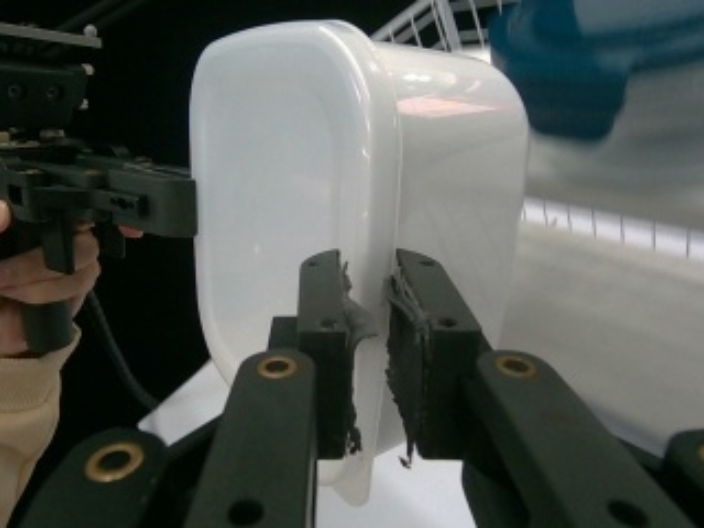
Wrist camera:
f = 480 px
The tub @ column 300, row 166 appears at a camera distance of 14 cm.
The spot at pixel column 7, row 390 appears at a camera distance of 27 cm.
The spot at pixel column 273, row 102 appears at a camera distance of 14 cm.
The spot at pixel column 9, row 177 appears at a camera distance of 18 cm.
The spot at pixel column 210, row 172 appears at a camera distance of 18 cm.
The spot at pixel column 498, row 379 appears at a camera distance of 7 cm.
